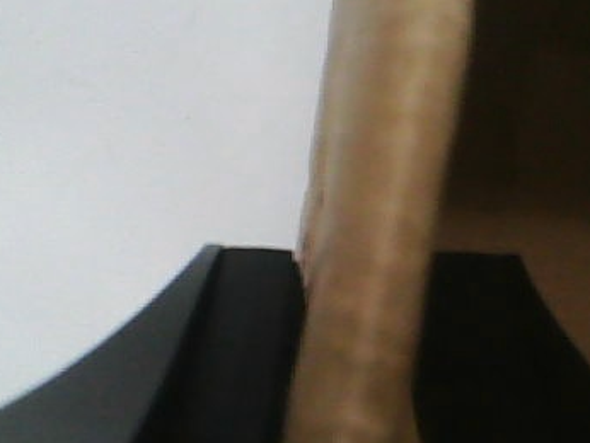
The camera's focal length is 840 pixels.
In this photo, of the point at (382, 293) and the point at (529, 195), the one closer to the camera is the point at (382, 293).
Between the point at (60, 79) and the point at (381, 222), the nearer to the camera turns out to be the point at (381, 222).
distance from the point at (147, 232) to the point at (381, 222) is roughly 0.30 metres
